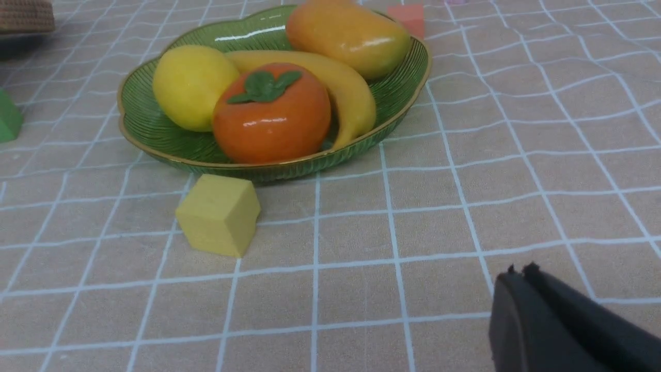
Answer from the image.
Query: What's the camera depth reading for pixel 147,234? I need it in meters. Roughly is fine. Leave out the unit.
Result: 0.31
Query: How far away does pixel 234,314 sit from the point where this was shot? I need it in meters. Roughly is fine. Leave out the unit.
Result: 0.26
Query: what is distance of pixel 97,355 to the camera
I need it in meters. Roughly is fine. Leave out the unit.
Result: 0.25
Query: What's the depth to pixel 85,334? I need it in meters. Roughly is fine. Leave out the unit.
Result: 0.26
Query: What is the distance between pixel 554,250 and pixel 234,314, measured point to point? I need it in meters. Roughly is fine. Leave out the unit.
Result: 0.18
Query: Camera distance of pixel 554,250? I need it in meters. Roughly is fine. Leave out the unit.
Result: 0.27
Query: what depth is pixel 635,258 at
I need it in meters. Roughly is fine. Leave out the unit.
Result: 0.26
Query: What's the distance to pixel 57,171 from the camera position? I need it in meters. Roughly is fine. Leave out the unit.
Result: 0.37
